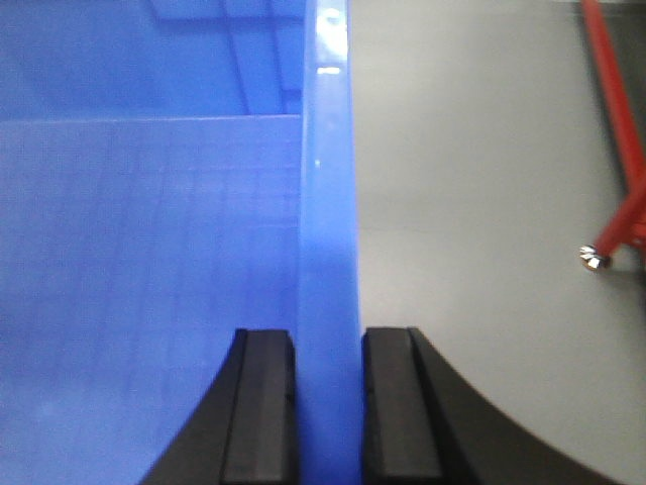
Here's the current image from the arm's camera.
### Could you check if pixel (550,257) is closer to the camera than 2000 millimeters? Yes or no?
yes

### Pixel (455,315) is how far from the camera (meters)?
1.290

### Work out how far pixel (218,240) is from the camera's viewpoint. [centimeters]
30.5

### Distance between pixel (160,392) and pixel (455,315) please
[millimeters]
1115

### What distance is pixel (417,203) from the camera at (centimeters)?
146.1

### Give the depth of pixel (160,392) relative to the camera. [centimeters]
27.2

